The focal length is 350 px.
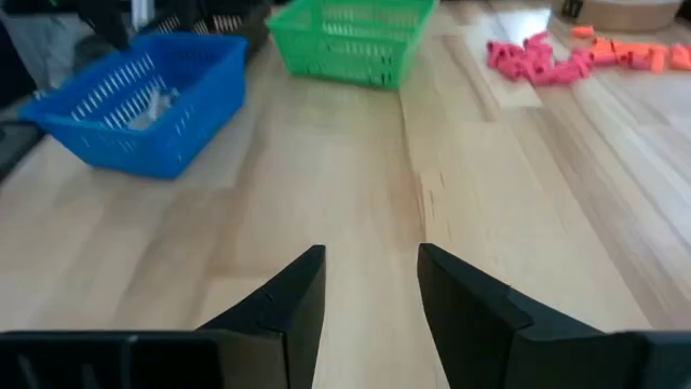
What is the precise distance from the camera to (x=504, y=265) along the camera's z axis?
0.210m

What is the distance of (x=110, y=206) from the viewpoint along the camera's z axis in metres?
0.259

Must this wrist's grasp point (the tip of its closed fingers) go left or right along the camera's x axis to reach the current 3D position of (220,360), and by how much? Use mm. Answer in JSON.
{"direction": "left", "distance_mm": 23}

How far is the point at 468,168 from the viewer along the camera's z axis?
0.892 feet

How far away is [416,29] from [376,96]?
7.4 cm

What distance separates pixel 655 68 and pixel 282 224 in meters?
0.417

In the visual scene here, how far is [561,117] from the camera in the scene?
31.4 cm

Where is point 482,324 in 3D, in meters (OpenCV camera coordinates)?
(0.027, 0.025, 0.067)

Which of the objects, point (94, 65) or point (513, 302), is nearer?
point (513, 302)

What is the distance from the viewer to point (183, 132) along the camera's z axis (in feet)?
0.870

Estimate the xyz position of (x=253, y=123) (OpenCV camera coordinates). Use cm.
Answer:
(-8.4, -6.8, 32.8)

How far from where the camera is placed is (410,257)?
8.53 inches

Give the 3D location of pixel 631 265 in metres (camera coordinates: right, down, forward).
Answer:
(0.172, 0.041, 0.207)

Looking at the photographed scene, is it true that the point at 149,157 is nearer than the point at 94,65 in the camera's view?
Yes

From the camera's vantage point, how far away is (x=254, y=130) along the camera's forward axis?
319 mm

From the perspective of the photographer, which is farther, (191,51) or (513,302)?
(191,51)

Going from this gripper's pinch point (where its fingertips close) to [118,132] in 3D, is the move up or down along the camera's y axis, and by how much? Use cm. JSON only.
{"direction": "up", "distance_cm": 6.1}

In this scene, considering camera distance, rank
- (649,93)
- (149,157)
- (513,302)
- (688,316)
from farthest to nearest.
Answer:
1. (649,93)
2. (149,157)
3. (688,316)
4. (513,302)

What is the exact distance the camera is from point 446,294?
0.272 ft

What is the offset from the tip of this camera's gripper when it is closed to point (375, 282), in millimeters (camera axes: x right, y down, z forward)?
(8, 32, 96)

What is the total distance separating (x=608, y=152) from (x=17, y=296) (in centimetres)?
42.5

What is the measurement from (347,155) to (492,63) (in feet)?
0.718

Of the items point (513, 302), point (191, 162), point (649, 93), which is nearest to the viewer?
point (513, 302)

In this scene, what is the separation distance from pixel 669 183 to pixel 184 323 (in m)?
0.340

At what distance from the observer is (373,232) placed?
231mm

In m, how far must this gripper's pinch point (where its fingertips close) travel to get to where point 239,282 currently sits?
0.128

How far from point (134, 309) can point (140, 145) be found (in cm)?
11.1
